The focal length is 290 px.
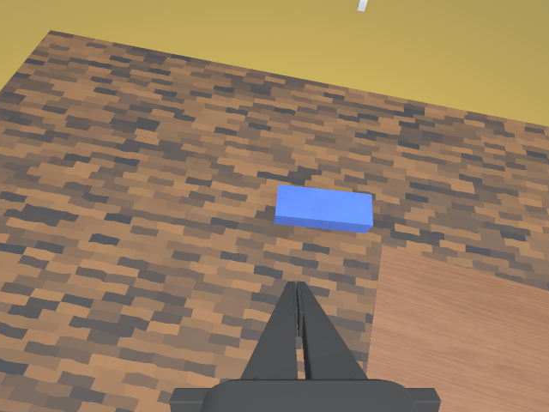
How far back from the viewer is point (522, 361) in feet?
0.862

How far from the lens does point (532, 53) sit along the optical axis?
151.8cm

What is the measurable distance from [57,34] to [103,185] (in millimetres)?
265

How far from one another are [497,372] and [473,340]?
0.032 m

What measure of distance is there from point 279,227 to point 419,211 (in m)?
0.164

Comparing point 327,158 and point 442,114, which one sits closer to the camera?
point 327,158

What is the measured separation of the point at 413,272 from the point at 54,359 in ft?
1.119

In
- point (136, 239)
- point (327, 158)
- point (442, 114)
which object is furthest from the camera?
point (442, 114)

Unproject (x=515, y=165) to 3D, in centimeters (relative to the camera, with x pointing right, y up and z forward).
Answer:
(31.1, 5.3, 35.7)

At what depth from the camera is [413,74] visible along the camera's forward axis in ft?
4.622

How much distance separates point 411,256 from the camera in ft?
0.991

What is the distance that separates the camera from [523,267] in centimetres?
30.1

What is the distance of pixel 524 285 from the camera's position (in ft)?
0.961

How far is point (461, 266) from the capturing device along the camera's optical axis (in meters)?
0.299

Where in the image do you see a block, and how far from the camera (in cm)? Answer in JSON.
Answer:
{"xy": [323, 209], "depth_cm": 29.5}

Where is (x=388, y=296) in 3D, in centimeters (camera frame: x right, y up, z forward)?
(11.5, -9.1, 28.4)

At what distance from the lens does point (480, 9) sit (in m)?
1.666
